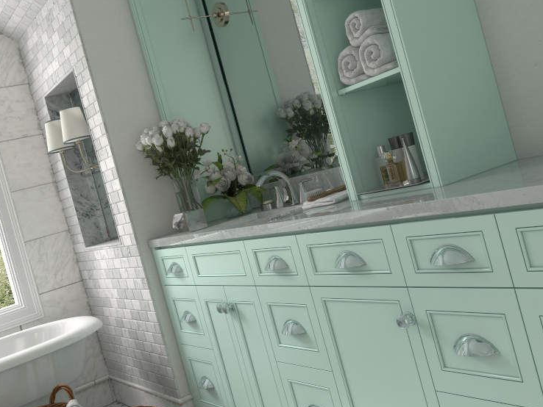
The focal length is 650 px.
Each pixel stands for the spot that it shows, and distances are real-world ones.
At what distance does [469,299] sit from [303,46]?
1.83 meters

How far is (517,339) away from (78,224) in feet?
11.1

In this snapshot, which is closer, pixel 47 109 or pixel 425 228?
pixel 425 228

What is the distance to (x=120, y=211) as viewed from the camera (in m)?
3.83

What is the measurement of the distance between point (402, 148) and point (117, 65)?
198cm

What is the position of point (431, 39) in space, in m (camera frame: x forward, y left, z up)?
(2.34, -0.58, 0.59)

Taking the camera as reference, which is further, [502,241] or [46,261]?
[46,261]

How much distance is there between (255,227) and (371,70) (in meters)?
0.82

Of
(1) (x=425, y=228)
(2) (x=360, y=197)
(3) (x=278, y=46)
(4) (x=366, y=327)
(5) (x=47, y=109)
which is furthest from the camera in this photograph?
(5) (x=47, y=109)

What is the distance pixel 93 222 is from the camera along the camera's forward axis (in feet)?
15.0

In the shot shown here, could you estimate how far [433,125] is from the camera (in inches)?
90.6

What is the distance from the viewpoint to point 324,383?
2680 mm

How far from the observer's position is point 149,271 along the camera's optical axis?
3.78 m

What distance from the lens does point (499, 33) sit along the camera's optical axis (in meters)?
2.46

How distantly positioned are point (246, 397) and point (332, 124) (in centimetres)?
149

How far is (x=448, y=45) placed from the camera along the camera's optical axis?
239cm

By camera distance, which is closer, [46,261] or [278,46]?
[278,46]

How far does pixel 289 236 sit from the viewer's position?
2621 millimetres

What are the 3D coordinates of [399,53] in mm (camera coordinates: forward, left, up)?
(2293, -450, 528)

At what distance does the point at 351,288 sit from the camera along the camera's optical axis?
239 cm

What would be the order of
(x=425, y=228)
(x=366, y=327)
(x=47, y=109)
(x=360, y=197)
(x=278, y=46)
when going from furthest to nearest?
(x=47, y=109) → (x=278, y=46) → (x=360, y=197) → (x=366, y=327) → (x=425, y=228)

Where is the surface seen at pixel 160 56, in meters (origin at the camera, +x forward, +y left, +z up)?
(3.90, 0.67, 0.89)

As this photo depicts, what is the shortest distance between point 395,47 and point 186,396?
2448mm
